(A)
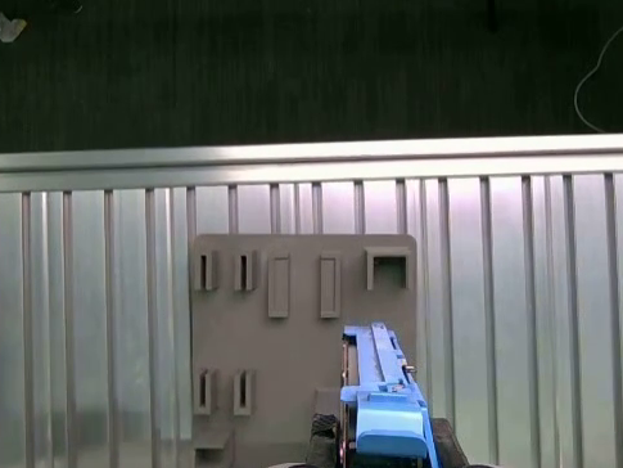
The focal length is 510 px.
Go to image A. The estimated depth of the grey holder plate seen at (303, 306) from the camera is 47.0cm.
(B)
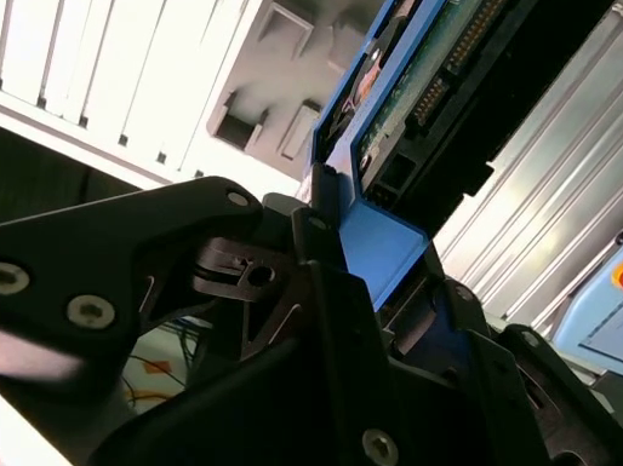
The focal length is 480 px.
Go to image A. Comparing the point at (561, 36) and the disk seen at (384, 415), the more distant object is the point at (561, 36).
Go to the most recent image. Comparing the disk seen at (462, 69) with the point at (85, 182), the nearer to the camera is the disk seen at (462, 69).
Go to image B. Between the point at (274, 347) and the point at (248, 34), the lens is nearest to the point at (274, 347).
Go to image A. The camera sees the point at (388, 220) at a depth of 47.7cm.
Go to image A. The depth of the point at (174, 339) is 49.2cm.
